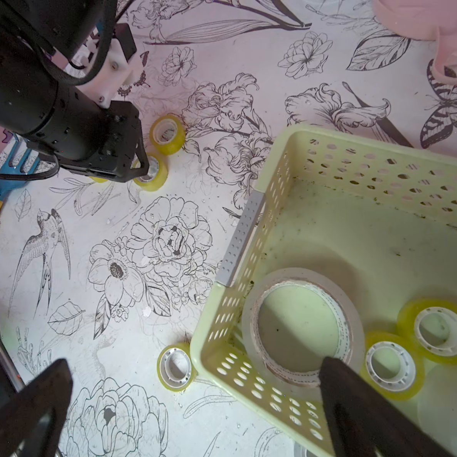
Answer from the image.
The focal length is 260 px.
### How far apart sideways are the gripper tips and the pale yellow-green storage box at (237, 360), and in what direction?
1. 0.037 m right
2. 0.037 m left
1

### What is the depth gap between the gripper fingertips and the pale yellow-green storage box at (237, 360), along the approach direction only?
1. 0.105 m
2. 0.219 m
1

